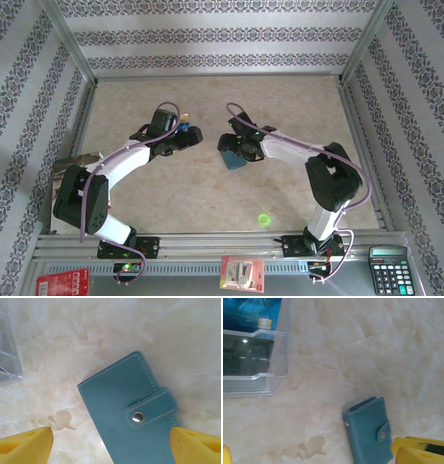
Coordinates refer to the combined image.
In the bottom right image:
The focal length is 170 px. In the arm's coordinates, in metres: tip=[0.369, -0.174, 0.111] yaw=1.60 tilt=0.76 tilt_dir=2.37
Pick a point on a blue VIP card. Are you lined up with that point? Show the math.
Blue VIP card: at (230, 310)
Spot straight below the gripper: (261, 429)
Error right in the picture: about -0.038 m
Error up in the picture: about 0.096 m
Picture right, in the arm's axes = (cos(yaw), sin(yaw)) = (cos(1.60), sin(1.60)) = (-0.029, 1.000)
Picture up, in the arm's axes = (-sin(yaw), cos(yaw)) = (-1.000, -0.029)
Move = error right * picture right + error up * picture up = -0.038 * (-0.029, 1.000) + 0.096 * (-1.000, -0.029) = (-0.095, -0.041) m
New position = tip + move = (0.369, -0.174) + (-0.095, -0.041) = (0.274, -0.215) m
Distance to move = sqrt((-0.095)^2 + (-0.041)^2) = 0.103 m
Lined up (within 0.02 m)? 0.103 >= 0.02, so no
